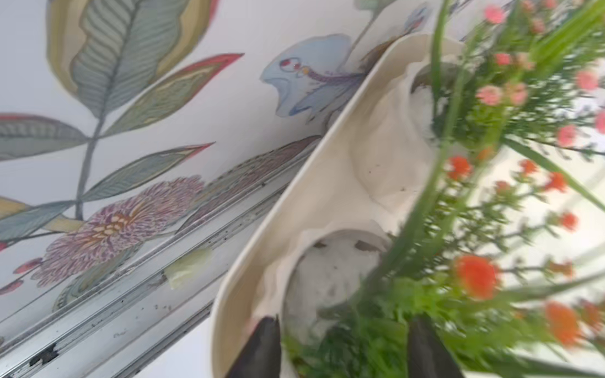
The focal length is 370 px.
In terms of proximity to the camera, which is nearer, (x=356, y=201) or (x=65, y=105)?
(x=65, y=105)

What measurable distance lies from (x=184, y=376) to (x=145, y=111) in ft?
0.52

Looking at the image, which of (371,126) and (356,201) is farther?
(356,201)

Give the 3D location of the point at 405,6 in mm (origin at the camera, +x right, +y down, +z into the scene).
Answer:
(57, -95, 189)

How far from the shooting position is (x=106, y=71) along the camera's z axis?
10.9 cm

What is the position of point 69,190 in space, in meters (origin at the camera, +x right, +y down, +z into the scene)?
(-0.087, -0.001, 0.155)

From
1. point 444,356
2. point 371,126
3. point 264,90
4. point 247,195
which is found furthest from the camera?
point 247,195

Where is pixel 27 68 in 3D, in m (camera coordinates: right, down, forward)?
(-0.064, -0.027, 0.093)

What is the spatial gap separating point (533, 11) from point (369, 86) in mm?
100

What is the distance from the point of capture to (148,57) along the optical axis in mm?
112

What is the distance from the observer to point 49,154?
12.8 centimetres

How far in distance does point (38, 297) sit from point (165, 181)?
101 mm

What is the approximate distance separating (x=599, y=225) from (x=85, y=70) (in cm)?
37.2

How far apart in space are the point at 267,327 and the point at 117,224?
14.9 centimetres

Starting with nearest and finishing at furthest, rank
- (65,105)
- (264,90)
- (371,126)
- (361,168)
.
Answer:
(65,105)
(264,90)
(371,126)
(361,168)

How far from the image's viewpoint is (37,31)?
86 millimetres

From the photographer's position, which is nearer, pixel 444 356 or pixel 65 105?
pixel 444 356

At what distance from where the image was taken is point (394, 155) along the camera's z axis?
236 mm

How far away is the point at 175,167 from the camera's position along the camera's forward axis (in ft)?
0.64

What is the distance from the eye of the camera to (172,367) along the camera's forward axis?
236mm

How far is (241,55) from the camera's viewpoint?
0.457 feet

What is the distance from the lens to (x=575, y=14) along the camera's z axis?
0.459ft

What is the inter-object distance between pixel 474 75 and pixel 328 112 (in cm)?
12.8
